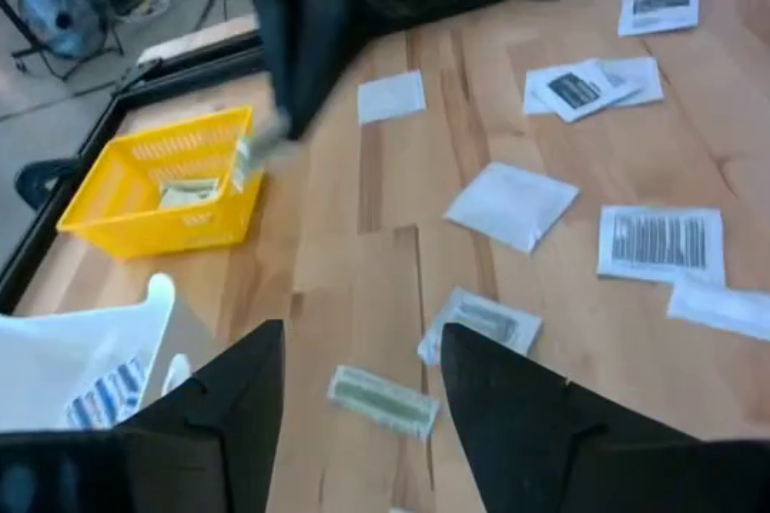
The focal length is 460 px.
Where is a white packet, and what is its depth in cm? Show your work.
Location: (512, 201)
Edges: (469, 184), (554, 221)
Apparent size = √((554 - 469)² + (221 - 184)²) = 93 px
Actual size ≈ 6.2 cm
Depth = focal length × actual size / apparent size = 460 × 6.2 / 93 = 30.7 cm
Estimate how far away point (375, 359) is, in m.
0.264
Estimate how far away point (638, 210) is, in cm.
26.5
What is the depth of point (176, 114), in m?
0.540
